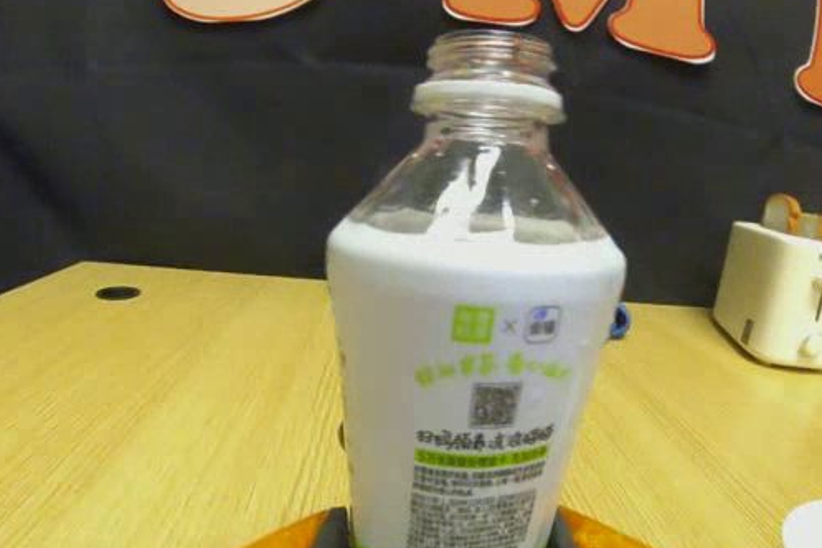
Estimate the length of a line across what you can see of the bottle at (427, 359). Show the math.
True size ≈ 4.8 cm
Endpoints: (339, 335), (582, 403)
Apparent size = √((582 - 339)² + (403 - 335)²) = 252 px
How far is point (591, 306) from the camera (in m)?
0.09
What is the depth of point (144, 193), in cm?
61.8
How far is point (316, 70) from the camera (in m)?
0.58
